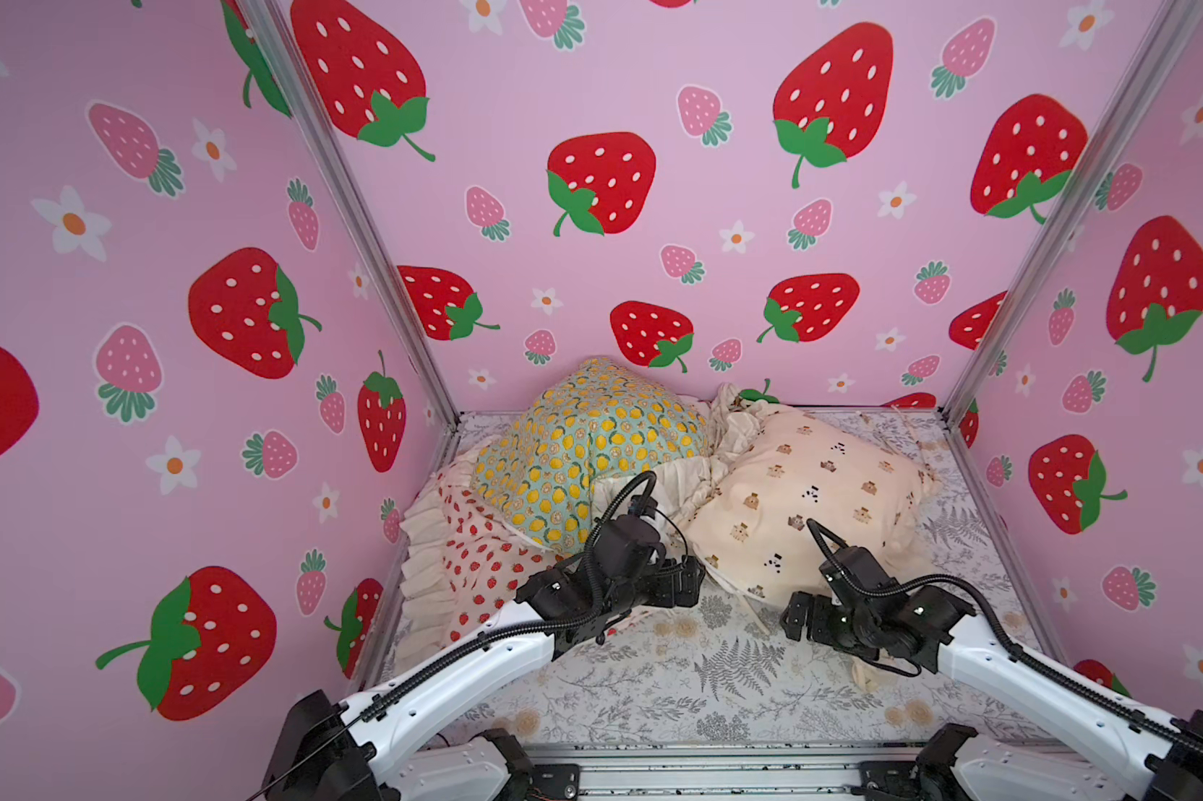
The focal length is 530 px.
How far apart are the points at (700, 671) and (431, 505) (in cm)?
62.3
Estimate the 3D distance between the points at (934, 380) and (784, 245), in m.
0.51
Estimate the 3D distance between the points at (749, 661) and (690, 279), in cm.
71.4
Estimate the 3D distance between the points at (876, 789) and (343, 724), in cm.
69.3
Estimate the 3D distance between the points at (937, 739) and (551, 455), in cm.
68.6
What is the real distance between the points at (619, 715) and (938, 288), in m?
0.98
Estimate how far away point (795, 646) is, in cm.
89.7
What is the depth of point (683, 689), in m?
0.85
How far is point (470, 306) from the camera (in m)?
1.06
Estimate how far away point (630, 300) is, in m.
1.06
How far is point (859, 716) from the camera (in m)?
0.82
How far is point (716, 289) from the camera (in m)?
1.04
